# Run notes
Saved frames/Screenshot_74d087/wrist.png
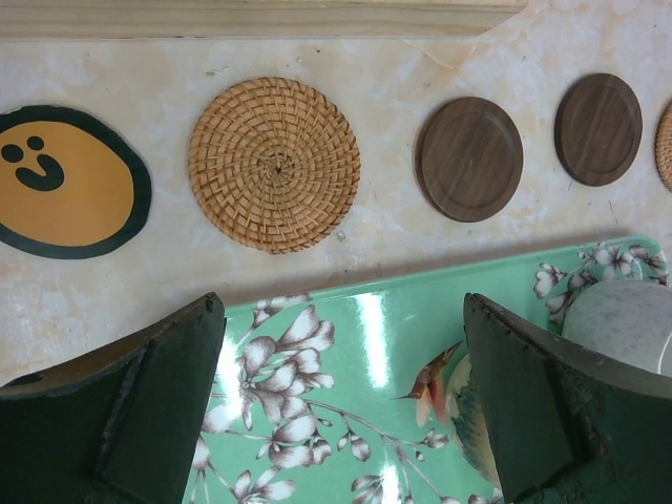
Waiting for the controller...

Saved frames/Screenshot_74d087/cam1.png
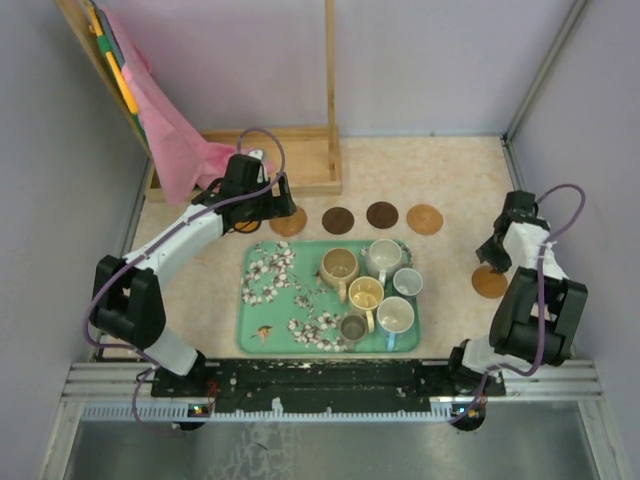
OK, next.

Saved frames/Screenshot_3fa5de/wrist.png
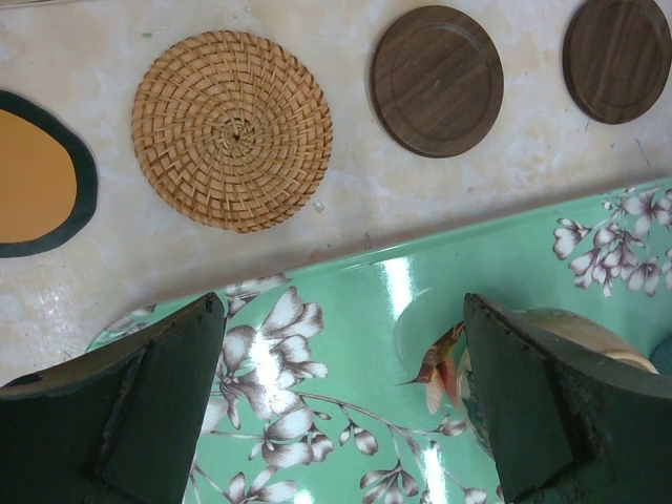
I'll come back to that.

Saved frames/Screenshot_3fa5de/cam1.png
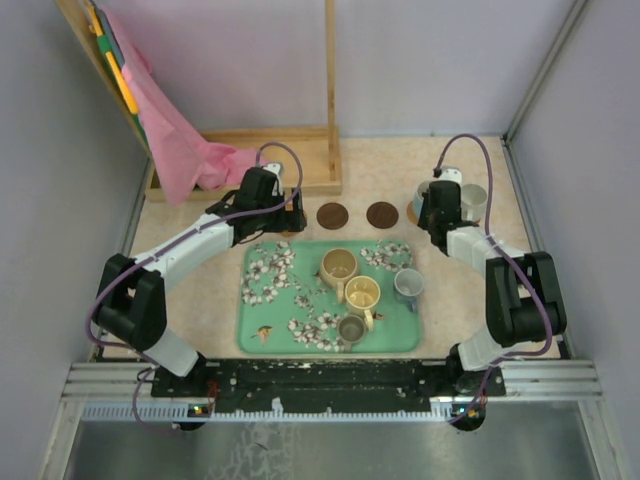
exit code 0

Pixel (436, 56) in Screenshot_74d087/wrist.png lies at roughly 28.5 centimetres from the camera.
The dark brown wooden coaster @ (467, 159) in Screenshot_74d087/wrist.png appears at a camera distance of 29.7 centimetres.
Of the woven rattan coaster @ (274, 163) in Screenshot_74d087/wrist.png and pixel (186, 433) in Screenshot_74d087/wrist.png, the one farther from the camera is the woven rattan coaster @ (274, 163) in Screenshot_74d087/wrist.png.
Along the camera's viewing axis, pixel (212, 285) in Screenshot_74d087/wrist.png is 25.8 centimetres out.
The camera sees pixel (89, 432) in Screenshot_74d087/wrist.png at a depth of 7.3 centimetres.
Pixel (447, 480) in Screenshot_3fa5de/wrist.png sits 29.2 centimetres from the camera.
